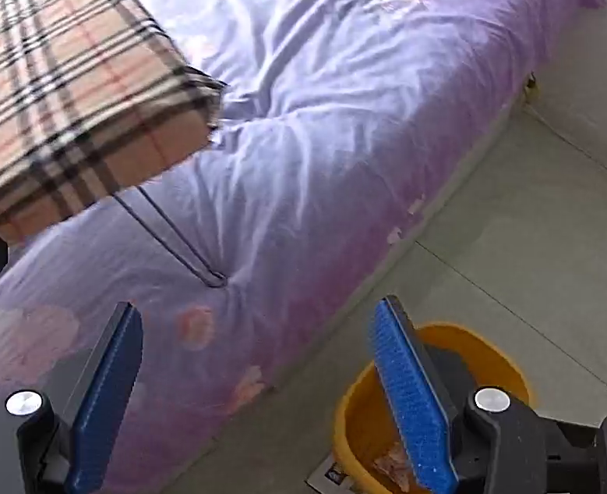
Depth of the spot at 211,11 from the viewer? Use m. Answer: 0.758
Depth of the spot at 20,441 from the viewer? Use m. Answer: 0.068
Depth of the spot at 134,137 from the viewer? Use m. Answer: 0.250
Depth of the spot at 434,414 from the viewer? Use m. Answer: 0.085
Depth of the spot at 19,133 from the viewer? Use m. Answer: 0.257
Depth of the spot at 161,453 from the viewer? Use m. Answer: 0.475
